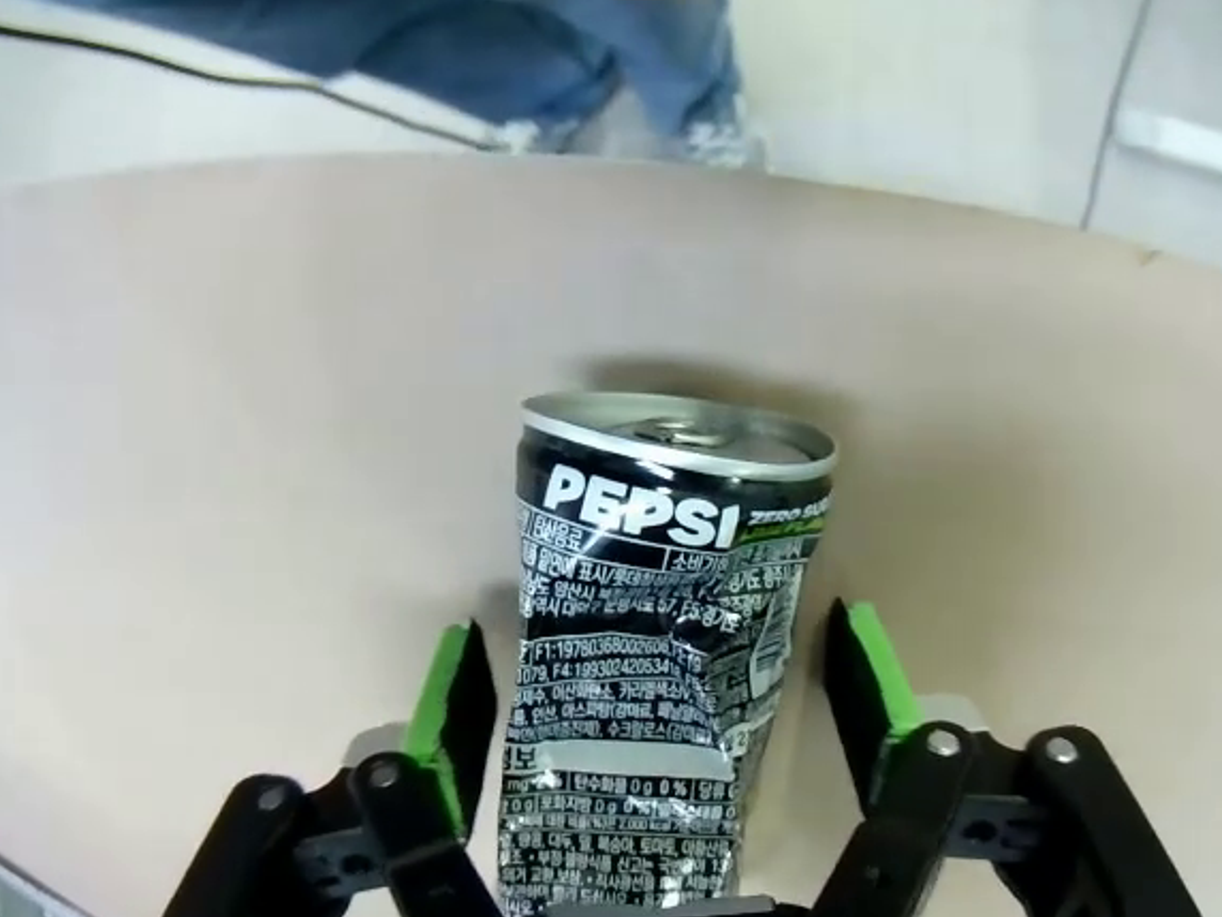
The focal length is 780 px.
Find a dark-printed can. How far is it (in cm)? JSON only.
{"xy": [669, 511], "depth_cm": 10.6}
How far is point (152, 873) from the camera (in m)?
0.22
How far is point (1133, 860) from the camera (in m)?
0.08
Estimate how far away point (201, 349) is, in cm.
16.9
